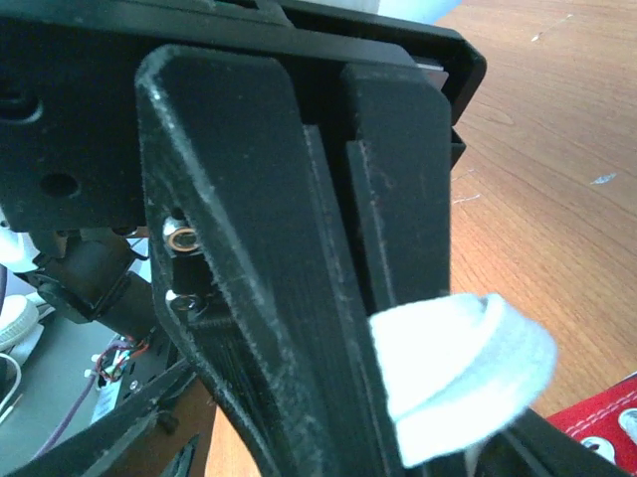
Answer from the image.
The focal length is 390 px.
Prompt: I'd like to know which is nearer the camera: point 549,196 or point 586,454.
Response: point 586,454

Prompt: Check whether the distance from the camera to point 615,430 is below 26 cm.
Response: yep

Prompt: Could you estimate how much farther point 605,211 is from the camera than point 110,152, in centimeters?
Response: 15.6 cm

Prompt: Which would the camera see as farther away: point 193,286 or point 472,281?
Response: point 472,281

